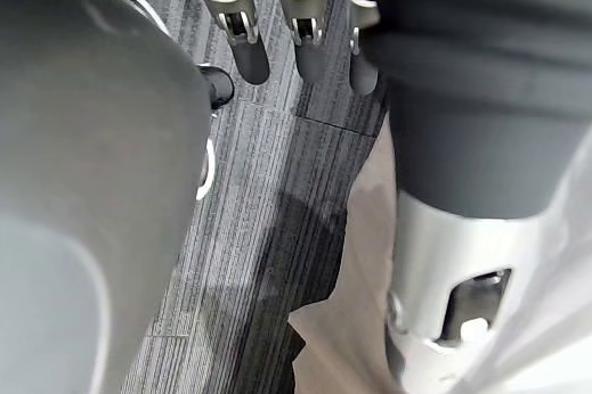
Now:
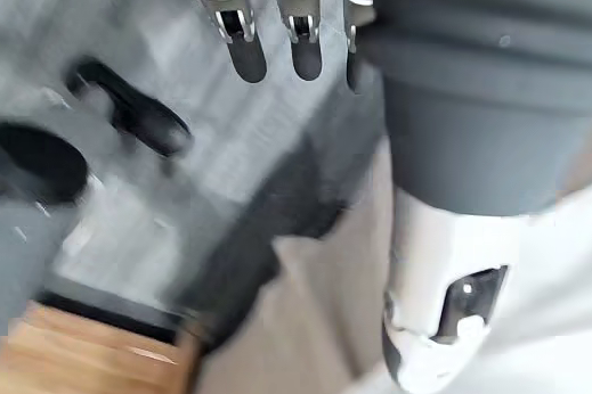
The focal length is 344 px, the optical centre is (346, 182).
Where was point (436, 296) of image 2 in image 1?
on the gripper
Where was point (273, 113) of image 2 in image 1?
[245, 198]
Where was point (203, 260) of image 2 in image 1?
[232, 350]
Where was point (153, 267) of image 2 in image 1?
[188, 376]
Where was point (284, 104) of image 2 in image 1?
[252, 187]
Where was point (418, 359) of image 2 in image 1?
on the gripper
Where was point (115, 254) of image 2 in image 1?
[149, 379]
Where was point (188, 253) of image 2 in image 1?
[216, 350]
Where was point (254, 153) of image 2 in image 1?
[242, 238]
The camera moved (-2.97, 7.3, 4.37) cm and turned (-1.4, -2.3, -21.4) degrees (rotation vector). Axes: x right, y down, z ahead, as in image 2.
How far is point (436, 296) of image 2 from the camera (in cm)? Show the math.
Match in image 1: it moves with the camera, so can't triangulate
Estimated depth ≈ 8.3 cm
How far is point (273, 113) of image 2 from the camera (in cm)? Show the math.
Match in image 1: (245, 198)
Lens distortion: small
Corrected for the turn = (245, 198) rotated by (1.4, 2.3, 21.4) degrees = (262, 155)
Shift in y = 155 - 113 = 42 px
Pixels from centre = 155 - 182 = -27 px
Depth = (focal length × move down - pixels from centre × move ahead) / shift = (344 × 7.3 - (-27) × 4.37) / 42 = (2511.2 - (-117.99)) / 42 = 2629.19 / 42 = 62.6 cm
